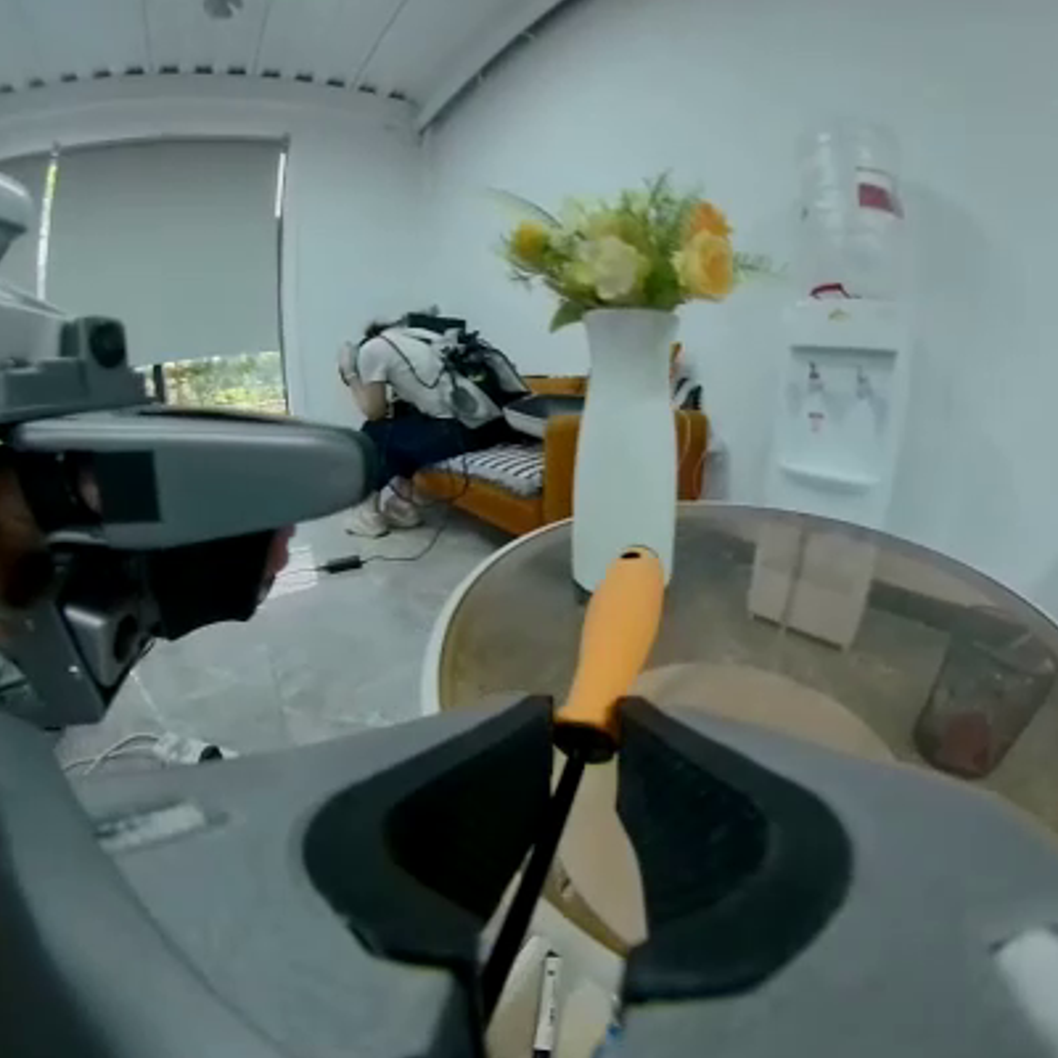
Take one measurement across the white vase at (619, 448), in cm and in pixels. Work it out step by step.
Real size ≈ 7.7 cm
Opposite edges: (581, 447), (676, 451)
Apparent size = √((676 − 581)² + (451 − 447)²) = 95 px
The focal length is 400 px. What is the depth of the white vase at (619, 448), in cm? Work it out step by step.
Distance = focal length × real size ÷ apparent size = 400 × 7.7 ÷ 95 = 32.4 cm
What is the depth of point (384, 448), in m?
1.51
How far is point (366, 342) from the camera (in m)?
1.36
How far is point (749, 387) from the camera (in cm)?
130.0
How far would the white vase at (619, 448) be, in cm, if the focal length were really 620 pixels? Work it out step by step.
Distance = focal length × real size ÷ apparent size = 620 × 7.7 ÷ 95 = 50.3 cm
